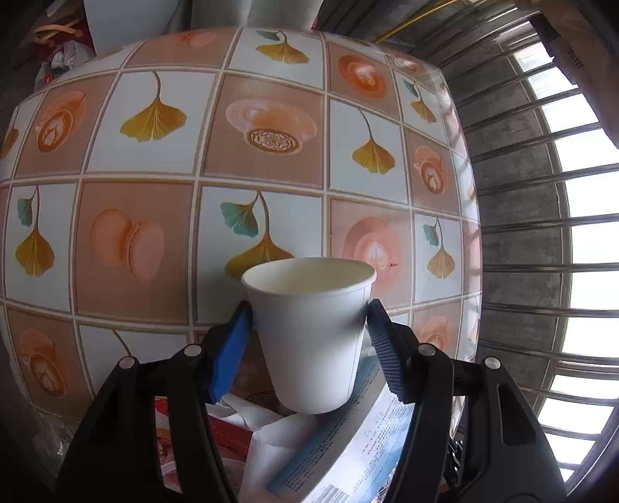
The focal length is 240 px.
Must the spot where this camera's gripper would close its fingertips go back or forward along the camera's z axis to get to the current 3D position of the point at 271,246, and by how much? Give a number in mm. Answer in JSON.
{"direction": "forward", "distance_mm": 31}

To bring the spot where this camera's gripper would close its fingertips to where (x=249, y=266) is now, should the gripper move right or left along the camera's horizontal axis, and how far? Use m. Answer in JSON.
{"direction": "left", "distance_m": 0.040}

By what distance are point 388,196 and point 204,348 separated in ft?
0.630

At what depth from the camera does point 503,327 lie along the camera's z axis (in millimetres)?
702

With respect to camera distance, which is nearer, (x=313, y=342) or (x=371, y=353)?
(x=313, y=342)

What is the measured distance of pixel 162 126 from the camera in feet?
0.426

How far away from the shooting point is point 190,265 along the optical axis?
0.138 m

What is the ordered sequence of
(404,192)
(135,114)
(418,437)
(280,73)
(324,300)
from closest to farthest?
(418,437) < (324,300) < (135,114) < (280,73) < (404,192)

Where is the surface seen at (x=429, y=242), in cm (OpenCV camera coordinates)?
(12.5, -0.5, 22.8)

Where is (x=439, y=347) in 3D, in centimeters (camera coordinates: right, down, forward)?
(15.2, 11.8, 23.1)

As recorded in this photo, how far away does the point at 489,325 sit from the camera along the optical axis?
76.8 cm

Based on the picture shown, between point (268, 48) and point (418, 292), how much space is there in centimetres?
28.3

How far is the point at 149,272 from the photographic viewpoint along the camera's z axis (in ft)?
0.413

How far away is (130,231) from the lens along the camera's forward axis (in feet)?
0.398

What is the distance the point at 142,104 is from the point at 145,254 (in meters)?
0.114

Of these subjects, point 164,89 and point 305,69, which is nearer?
point 164,89

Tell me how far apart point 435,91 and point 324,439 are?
0.435 m

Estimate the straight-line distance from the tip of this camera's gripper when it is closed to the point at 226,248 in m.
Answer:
0.066

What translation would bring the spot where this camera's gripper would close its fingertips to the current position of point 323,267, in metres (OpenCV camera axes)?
(0.008, -0.023, 0.004)

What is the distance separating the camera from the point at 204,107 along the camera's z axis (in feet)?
0.468

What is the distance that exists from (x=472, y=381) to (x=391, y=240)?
0.158m

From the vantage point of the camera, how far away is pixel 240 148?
6.07 inches

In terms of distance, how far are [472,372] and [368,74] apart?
0.285 m

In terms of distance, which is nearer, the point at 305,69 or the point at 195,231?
the point at 195,231

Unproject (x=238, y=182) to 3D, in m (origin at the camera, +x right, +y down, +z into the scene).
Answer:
(-0.049, -0.044, 0.153)

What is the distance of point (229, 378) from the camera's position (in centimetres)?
7.7

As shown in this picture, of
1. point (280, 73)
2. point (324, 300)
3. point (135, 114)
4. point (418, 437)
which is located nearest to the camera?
point (418, 437)
